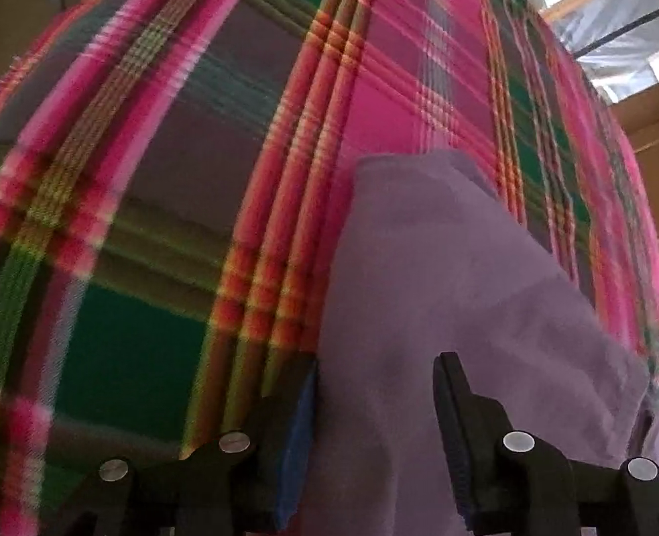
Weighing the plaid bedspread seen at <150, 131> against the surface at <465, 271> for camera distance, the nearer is the plaid bedspread seen at <150, 131>.
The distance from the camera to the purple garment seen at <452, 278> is 14.2 centimeters.
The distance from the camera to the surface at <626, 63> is 148.3 centimeters.
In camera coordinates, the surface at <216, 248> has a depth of 11.6 centimeters.
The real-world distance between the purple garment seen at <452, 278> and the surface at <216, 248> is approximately 8.1 centimeters.
